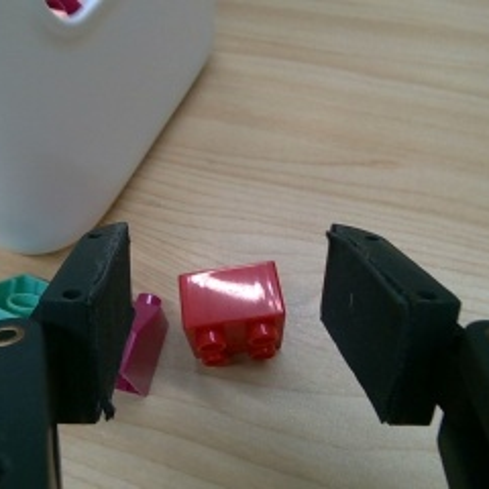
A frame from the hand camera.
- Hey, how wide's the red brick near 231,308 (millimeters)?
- 30 millimeters.
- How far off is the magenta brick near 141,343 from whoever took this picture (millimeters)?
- 137 millimeters.
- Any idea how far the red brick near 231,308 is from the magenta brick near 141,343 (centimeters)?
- 3.1 centimeters.
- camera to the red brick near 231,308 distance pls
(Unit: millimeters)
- 129 millimeters.
